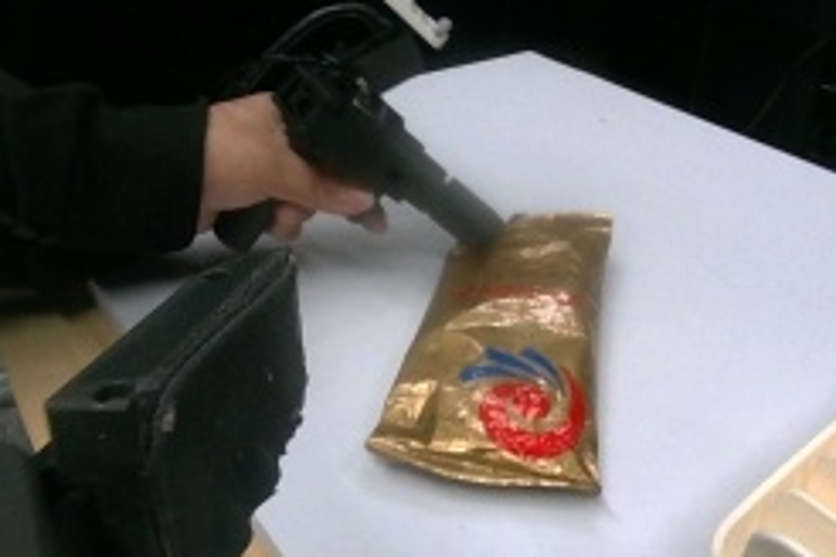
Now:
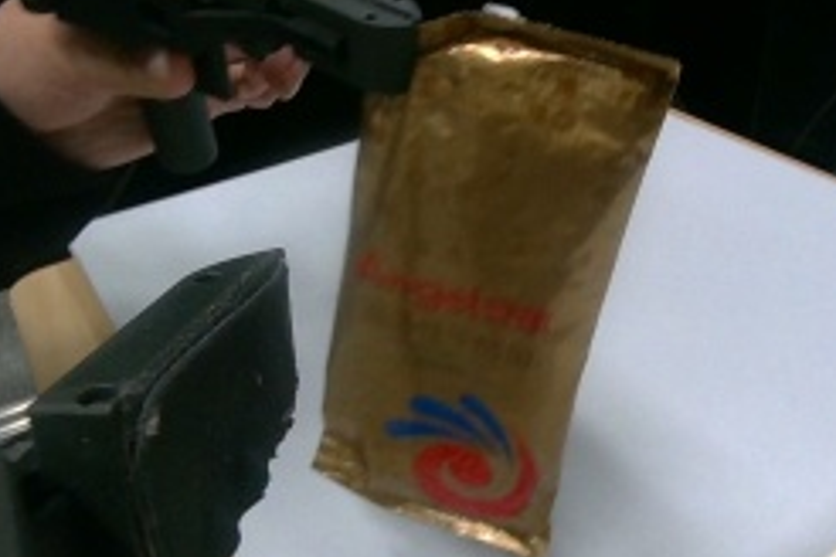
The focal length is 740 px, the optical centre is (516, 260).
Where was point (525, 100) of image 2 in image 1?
moved
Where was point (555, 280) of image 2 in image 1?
moved
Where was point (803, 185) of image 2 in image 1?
[759, 155]
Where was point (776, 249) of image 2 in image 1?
[739, 207]
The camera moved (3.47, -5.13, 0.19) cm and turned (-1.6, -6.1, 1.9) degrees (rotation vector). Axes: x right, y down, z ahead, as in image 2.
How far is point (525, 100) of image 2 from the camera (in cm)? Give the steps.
Same point in image 1: it moved, so can't triangulate
Estimated depth: about 19.5 cm
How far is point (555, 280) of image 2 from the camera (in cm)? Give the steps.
Same point in image 1: it moved, so can't triangulate
Estimated depth: about 21.9 cm
